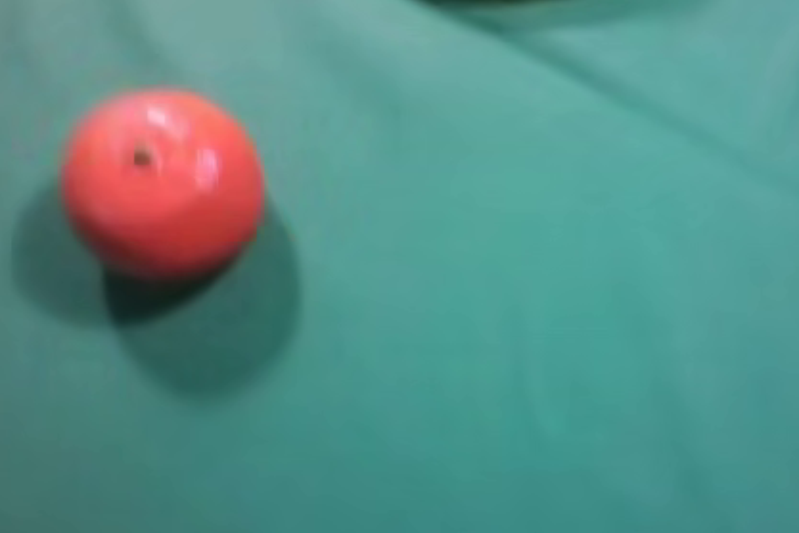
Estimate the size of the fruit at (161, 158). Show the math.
Real size ≈ 7.2 cm
Endpoints: (161, 89), (161, 280)
Size in pixels = 280 - 89 = 191 px
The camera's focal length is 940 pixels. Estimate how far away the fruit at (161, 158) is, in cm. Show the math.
Distance from the camera = focal length × real size / size in pixels = 940 × 7.2 / 191 = 35.4 cm
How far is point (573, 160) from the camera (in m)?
0.410
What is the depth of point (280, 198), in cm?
40.7
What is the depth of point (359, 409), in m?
0.386
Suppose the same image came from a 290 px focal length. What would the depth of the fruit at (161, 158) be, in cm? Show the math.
Distance from the camera = focal length × real size / size in pixels = 290 × 7.2 / 191 = 10.9 cm
